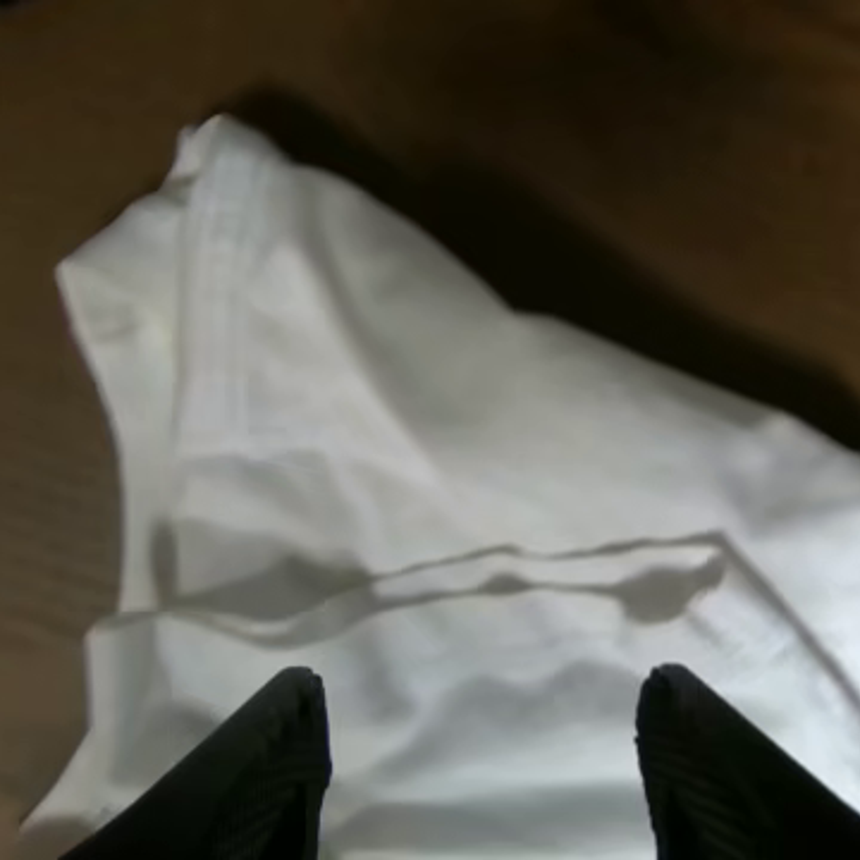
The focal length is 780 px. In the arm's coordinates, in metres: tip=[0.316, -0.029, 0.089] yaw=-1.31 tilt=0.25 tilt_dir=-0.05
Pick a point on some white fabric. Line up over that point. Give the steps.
White fabric: at (464, 514)
Where the gripper would land: (453, 500)
Gap right in the picture ≈ 0.003 m
Gap up in the picture ≈ -0.005 m
Picture right, in the arm's axes = (cos(yaw), sin(yaw)) = (cos(-1.31), sin(-1.31)) = (0.258, -0.966)
Picture up, in the arm's axes = (-sin(yaw), cos(yaw)) = (0.966, 0.258)
Move = gap right × picture right + gap up × picture up = 0.003 × (0.258, -0.966) + (-0.005) × (0.966, 0.258) = (-0.004, -0.004) m
Target = tip + move = (0.316, -0.029) + (-0.004, -0.004) = (0.312, -0.033) m
Length of the move = √((-0.004)² + (-0.004)²) = 0.006 m
Lined up already (within 0.02 m)? 0.006 < 0.02, so yes
